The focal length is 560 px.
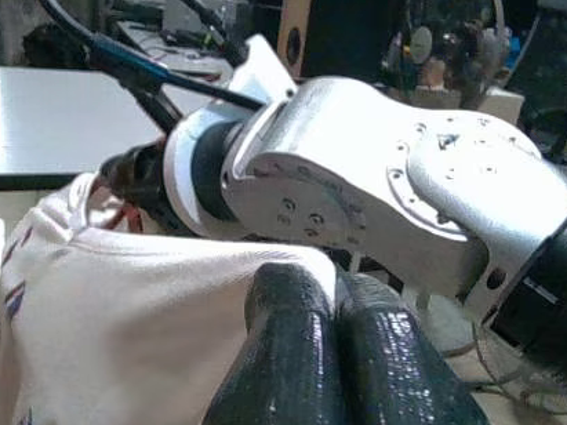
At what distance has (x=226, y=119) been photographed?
0.866ft

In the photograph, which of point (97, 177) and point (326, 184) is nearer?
point (326, 184)

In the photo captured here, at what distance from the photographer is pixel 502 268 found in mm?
172

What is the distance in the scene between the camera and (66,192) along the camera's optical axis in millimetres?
325

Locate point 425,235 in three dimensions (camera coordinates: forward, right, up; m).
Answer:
(0.183, 0.046, -0.008)

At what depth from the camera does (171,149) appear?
9.90 inches

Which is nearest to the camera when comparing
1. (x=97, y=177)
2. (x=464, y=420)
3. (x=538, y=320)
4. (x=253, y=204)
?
(x=464, y=420)

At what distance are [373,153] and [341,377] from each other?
0.433ft

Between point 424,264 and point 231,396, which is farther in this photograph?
point 424,264

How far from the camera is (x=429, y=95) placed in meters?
1.407

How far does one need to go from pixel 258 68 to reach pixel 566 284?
0.182 m

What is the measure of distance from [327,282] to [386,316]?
0.019 metres

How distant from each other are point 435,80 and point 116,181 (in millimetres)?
1210

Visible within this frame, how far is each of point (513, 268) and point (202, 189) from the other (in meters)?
0.138

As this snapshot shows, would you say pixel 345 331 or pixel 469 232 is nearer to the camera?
pixel 345 331

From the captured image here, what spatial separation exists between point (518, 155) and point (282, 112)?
0.088 m

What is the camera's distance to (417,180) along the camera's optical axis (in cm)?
18.6

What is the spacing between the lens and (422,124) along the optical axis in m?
0.200

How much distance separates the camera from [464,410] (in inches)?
2.45

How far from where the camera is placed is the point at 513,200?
175 millimetres

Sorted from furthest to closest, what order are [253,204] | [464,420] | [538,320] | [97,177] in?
[97,177] → [253,204] → [538,320] → [464,420]

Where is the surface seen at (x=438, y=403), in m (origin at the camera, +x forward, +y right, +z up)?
(0.061, 0.017, -0.021)

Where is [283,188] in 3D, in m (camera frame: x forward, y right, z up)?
(0.208, 0.000, 0.009)
